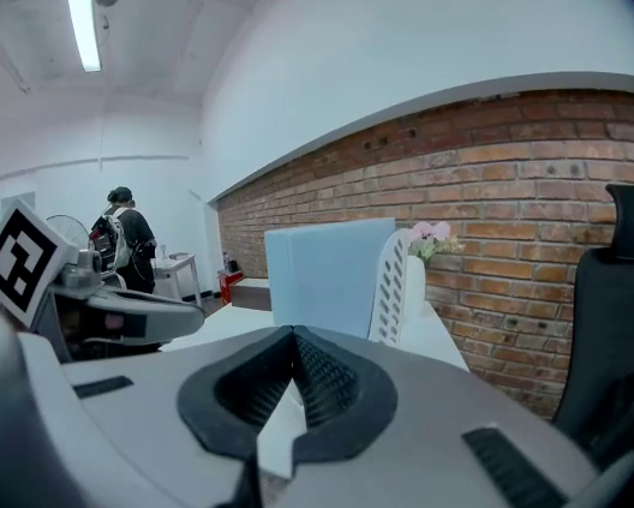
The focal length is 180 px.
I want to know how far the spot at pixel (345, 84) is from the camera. It's 51.7 cm away.
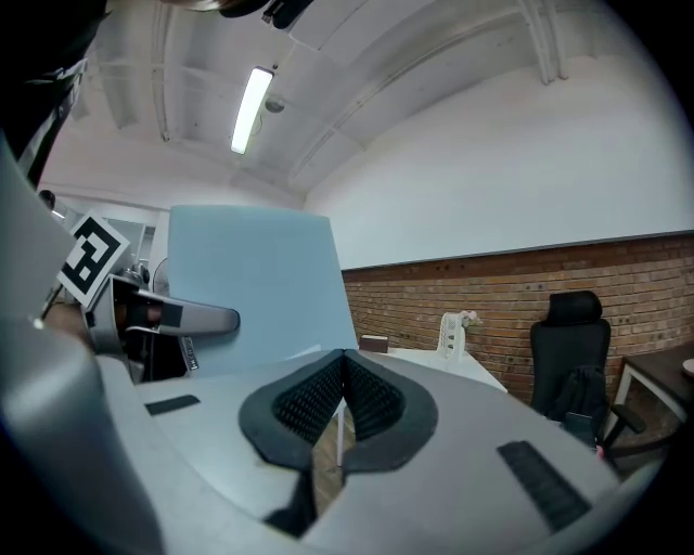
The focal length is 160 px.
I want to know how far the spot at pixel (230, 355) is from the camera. It's 13.4 cm away.
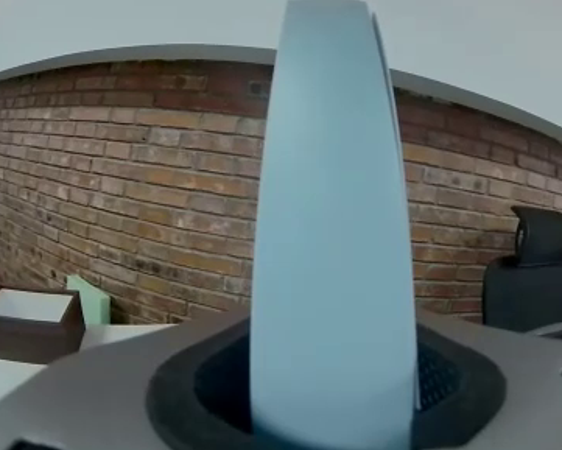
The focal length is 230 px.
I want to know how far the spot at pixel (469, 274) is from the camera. It's 61.5 cm away.
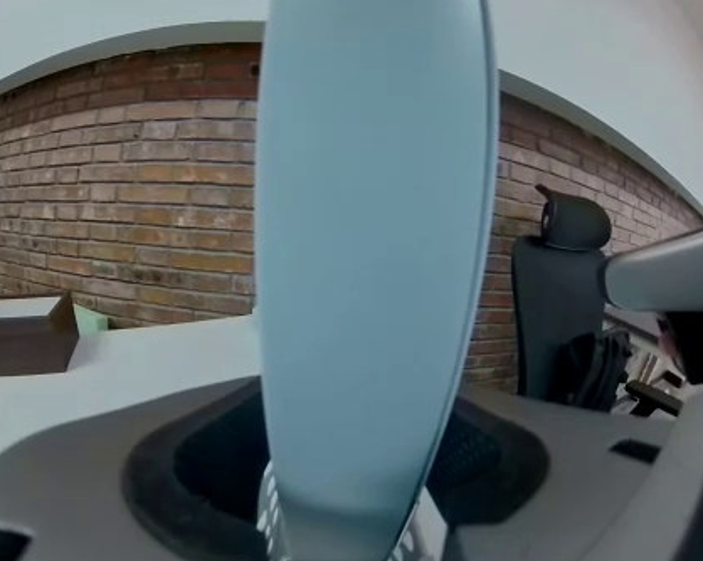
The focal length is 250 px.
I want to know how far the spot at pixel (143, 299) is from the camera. It's 61.1 cm away.
